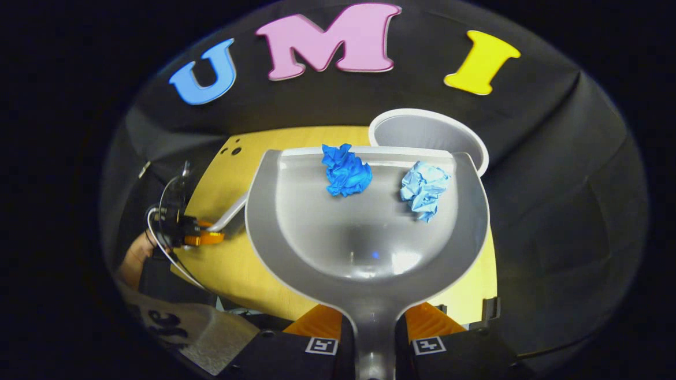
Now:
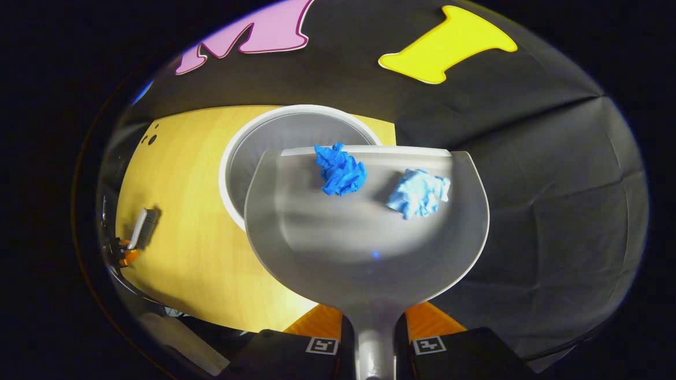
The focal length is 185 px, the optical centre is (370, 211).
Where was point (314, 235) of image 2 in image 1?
moved
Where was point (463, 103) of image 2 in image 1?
[508, 108]
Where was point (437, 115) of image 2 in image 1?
[493, 122]
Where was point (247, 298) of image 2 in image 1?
hidden
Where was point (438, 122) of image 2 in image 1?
[495, 128]
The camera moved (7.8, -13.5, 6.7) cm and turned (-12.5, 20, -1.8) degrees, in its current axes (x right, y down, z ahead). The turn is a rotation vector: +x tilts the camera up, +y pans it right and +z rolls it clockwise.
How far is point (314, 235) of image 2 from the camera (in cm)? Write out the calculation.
Same point in image 1: it moved, so can't triangulate
Depth by eye ≈ 15.9 cm
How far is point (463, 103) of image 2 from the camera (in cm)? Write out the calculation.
Same point in image 1: (508, 108)
Lens distortion: too large to triangulate
Depth by eye ≈ 32.2 cm
